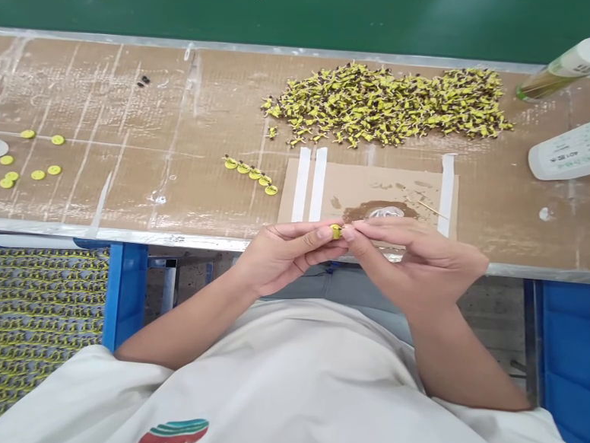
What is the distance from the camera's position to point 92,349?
0.241 metres

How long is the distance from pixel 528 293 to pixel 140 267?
0.908m

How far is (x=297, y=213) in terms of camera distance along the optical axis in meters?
0.330

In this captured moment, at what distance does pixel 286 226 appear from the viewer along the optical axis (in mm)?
249

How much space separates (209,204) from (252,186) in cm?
6.9

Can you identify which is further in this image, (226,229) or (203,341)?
(226,229)

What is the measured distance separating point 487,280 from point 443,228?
3.570 feet

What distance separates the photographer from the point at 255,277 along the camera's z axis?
0.233m

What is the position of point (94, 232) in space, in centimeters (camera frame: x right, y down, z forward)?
(-28.0, 1.9, 30.8)

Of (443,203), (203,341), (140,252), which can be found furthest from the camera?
(140,252)

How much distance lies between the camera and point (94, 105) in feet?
1.116

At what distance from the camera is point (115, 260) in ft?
1.325

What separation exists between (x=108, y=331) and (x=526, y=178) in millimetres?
741

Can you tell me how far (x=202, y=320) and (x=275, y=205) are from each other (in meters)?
0.204

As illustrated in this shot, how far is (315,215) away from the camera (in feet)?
1.090

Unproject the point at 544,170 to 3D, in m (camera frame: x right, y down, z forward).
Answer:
(0.339, -0.091, 0.358)

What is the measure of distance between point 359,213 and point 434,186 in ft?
0.385

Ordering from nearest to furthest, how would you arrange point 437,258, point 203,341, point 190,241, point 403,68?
1. point 437,258
2. point 203,341
3. point 190,241
4. point 403,68

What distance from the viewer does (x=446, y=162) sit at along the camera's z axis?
14.45 inches

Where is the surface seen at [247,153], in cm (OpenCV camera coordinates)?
(-7.0, -13.1, 35.0)

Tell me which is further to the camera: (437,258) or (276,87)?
(276,87)

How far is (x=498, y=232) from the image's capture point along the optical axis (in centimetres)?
35.1

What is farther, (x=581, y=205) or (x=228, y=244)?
(x=581, y=205)
